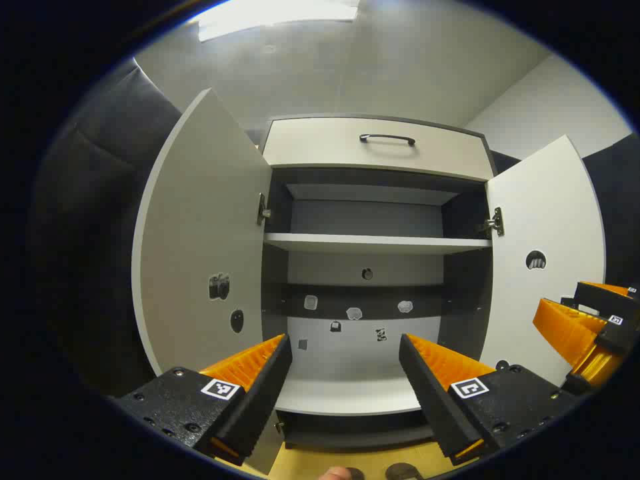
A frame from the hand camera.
Operator: Report the depth value at the drawer at (379, 146). Roughly is fine. Don't use digits.
Robot: Forty centimetres
Operator: From the camera, how far is the shoe cabinet at (379, 266)? Roughly is fine. Don't use digits.
Robot: Sixty centimetres
Operator: Work out whether the point at (300, 313) or the point at (231, 115) is the more distant one.
Robot: The point at (300, 313)
Operator: Along the viewing direction, how far away is the bottom board at (352, 394)? Roughly is fine. Don't use digits.
Robot: Fifty centimetres
Operator: How far is it from the point at (445, 101) over to the shoe cabinet at (379, 266)? Roughly is fine. Don't use digits.
Robot: Two hundred centimetres
Operator: Can you tell if the point at (261, 284) is more than 20 centimetres away from the camera?
Robot: Yes
